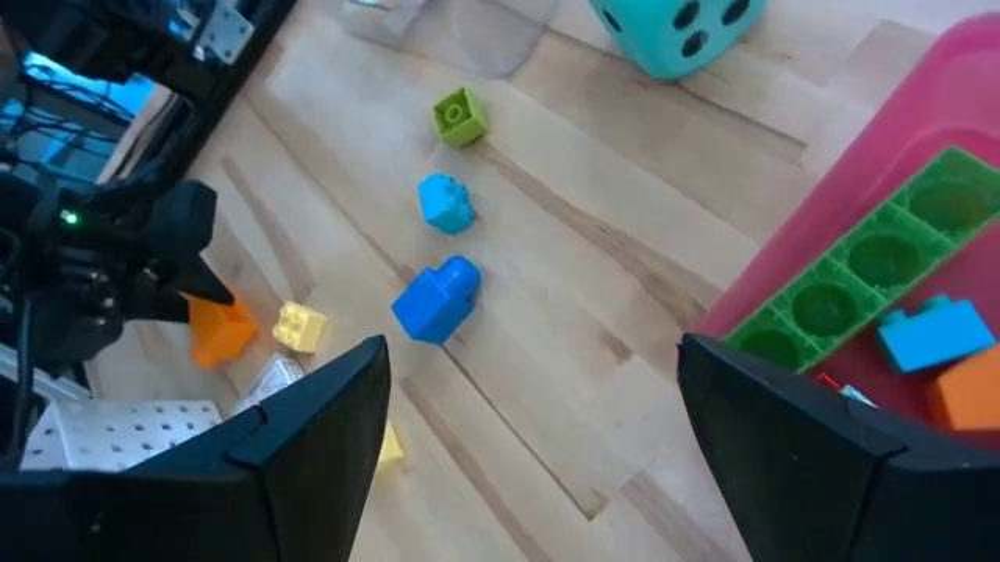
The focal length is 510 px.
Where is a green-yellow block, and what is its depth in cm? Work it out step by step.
Pixel: (457, 114)
Opposite edges: (436, 135), (481, 104)
Size in pixels = √((481 - 436)² + (135 - 104)²) = 55 px
True size ≈ 4.0 cm
Depth = focal length × true size / size in pixels = 510 × 4.0 / 55 = 37.1 cm
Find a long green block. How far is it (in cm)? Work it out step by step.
Pixel: (850, 256)
Opposite edges: (844, 234), (898, 298)
Size in pixels = √((898 - 844)² + (298 - 234)²) = 84 px
True size ≈ 3.4 cm
Depth = focal length × true size / size in pixels = 510 × 3.4 / 84 = 20.6 cm
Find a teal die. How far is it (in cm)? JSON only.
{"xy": [680, 32], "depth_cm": 27.0}
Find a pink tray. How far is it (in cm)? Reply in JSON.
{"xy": [921, 127], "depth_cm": 24.3}
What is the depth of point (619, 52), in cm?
33.8
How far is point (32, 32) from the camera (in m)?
0.433
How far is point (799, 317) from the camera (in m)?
0.229
